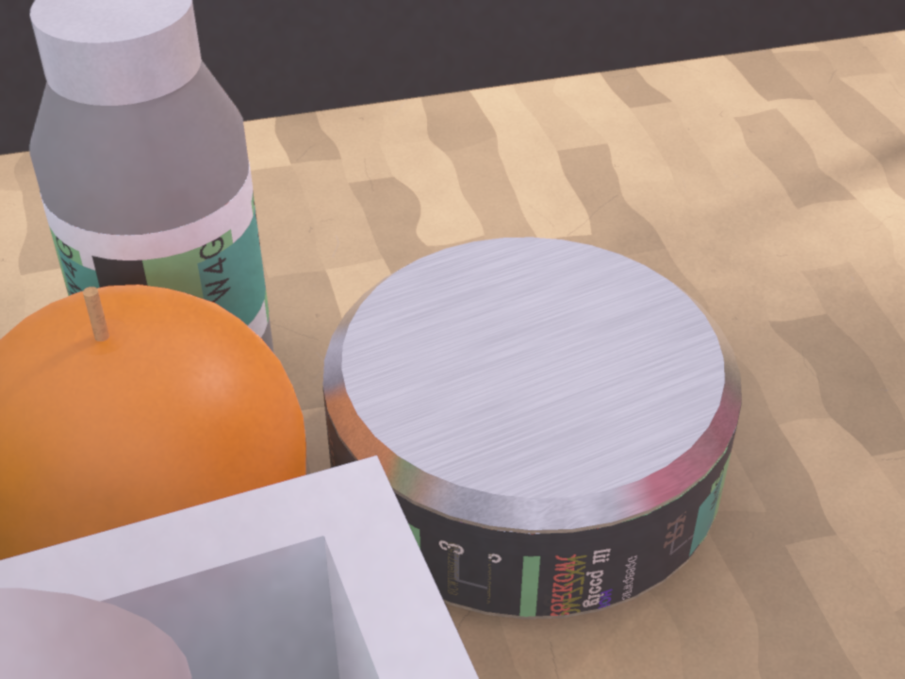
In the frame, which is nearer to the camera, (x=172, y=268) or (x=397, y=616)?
(x=397, y=616)

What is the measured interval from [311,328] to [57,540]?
11.3 cm

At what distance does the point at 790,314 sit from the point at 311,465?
128 millimetres

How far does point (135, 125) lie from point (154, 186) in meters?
0.012

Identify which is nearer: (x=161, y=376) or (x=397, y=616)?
(x=397, y=616)

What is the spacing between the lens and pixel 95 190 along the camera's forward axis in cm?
23.3

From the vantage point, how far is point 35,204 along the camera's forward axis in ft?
1.125

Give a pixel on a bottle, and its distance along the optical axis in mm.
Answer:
[144,157], 232 mm

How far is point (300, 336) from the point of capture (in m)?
0.301

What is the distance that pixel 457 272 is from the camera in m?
0.264

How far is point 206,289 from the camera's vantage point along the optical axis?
0.254 meters

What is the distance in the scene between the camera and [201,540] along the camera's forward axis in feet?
0.522

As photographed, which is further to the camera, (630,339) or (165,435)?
(630,339)

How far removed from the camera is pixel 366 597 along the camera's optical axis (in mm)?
152

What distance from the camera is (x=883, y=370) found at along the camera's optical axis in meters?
0.292

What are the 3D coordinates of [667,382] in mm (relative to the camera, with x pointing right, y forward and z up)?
(42, 239, -8)

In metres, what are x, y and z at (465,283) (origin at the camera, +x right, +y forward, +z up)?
(0.003, 0.262, 0.012)
